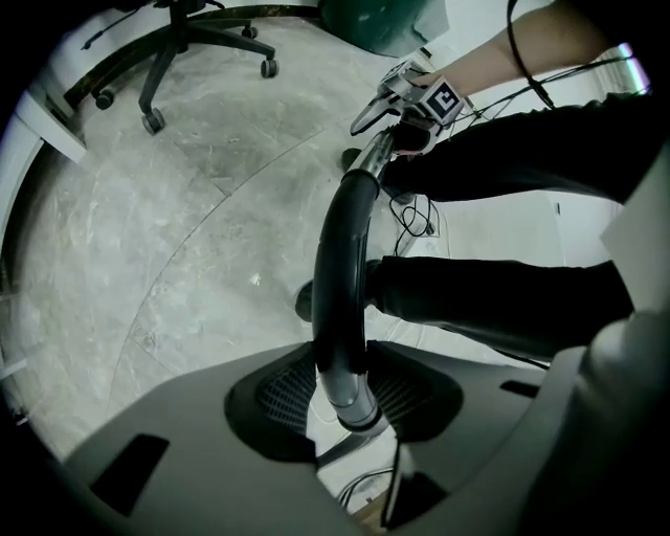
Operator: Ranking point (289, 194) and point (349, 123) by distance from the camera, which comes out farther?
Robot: Point (349, 123).
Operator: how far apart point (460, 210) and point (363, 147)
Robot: Approximately 64.4 centimeters.
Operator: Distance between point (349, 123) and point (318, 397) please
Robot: Approximately 83.8 centimeters.
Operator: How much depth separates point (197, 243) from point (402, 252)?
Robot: Approximately 23.8 centimeters.
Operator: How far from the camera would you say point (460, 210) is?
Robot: Approximately 70.9 centimeters.
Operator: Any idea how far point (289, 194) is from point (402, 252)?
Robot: Approximately 37.9 centimeters.
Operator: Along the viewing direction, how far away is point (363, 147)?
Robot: Approximately 43.9 centimeters.
